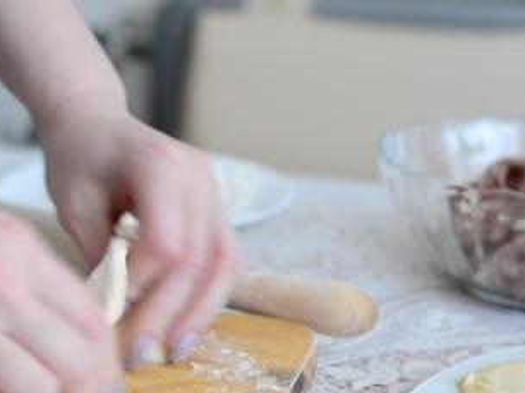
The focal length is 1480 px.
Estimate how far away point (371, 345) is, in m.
0.837
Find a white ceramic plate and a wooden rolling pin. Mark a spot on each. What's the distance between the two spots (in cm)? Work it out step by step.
White ceramic plate: pixel (232, 175), depth ≈ 113.8 cm
Wooden rolling pin: pixel (306, 302), depth ≈ 82.0 cm
Difference in the image plane ≈ 9.8 cm
Depth difference = 113.8 - 82.0 = 31.8 cm
Distance = sqrt(difference in the image plane^2 + depth difference^2) = sqrt(9.8^2 + 31.8^2) = 33.3 cm
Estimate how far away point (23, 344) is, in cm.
62.8
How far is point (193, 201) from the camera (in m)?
0.757
